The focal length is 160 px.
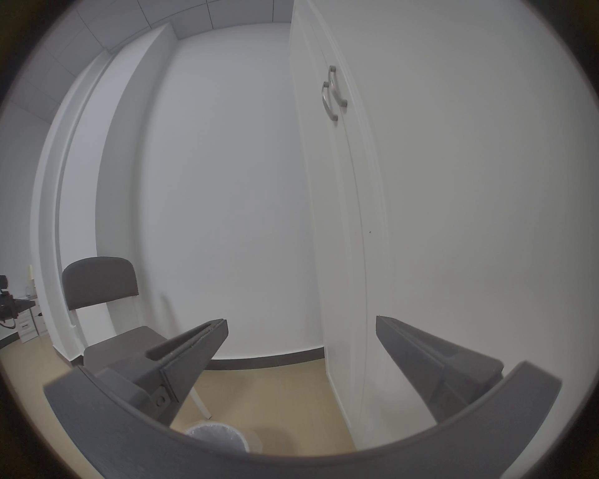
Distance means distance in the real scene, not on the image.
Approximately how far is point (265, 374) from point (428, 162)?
113.5cm

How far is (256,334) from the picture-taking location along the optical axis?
0.83 m

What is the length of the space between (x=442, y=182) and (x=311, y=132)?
463mm

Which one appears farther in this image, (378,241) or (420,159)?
(378,241)

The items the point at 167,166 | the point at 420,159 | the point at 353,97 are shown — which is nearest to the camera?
the point at 420,159

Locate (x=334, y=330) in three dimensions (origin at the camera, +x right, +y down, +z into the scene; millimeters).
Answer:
(113, 287, 464)

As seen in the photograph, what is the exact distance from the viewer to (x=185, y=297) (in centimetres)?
77.1

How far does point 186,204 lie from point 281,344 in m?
0.96

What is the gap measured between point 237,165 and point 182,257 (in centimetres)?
58.8

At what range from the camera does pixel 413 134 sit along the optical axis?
0.12 meters

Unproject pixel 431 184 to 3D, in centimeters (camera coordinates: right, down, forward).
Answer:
(12.0, -5.0, 11.7)

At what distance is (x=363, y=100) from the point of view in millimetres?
178

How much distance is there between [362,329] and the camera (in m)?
0.28

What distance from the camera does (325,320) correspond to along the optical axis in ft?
1.94

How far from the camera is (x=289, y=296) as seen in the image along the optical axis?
0.85m

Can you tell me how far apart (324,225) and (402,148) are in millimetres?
335

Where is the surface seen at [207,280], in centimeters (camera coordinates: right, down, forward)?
(-49.7, 22.1, 78.8)

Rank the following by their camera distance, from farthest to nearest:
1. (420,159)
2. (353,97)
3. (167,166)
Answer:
(167,166) > (353,97) > (420,159)

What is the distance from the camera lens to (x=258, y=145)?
809 mm

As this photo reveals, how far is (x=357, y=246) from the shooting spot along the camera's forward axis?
0.917 feet

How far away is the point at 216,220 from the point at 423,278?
2.868 feet
